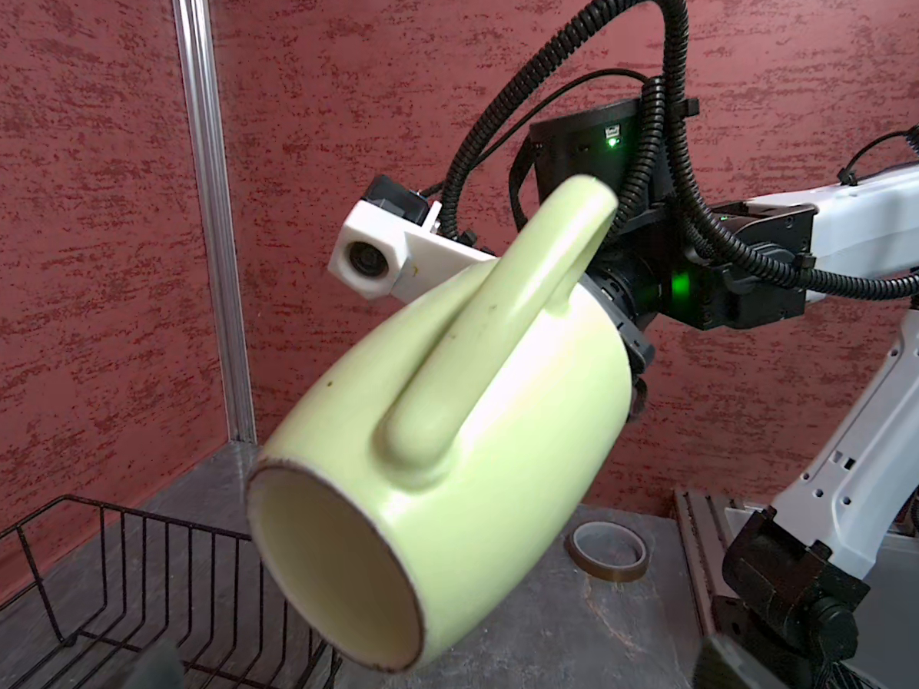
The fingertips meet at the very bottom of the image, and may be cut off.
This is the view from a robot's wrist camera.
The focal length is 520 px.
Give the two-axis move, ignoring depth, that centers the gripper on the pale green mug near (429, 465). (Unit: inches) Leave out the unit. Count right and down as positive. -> -0.1, -0.8
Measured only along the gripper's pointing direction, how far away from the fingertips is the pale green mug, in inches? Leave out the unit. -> 1.1
